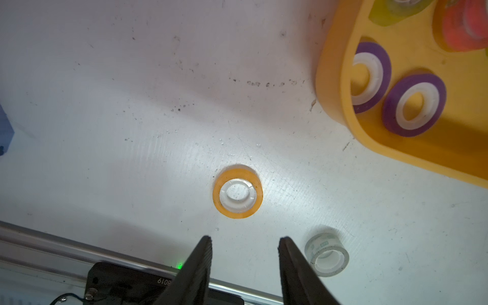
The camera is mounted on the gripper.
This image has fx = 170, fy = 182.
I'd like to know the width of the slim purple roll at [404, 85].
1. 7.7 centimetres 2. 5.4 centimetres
2

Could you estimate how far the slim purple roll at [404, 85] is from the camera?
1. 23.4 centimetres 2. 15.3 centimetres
2

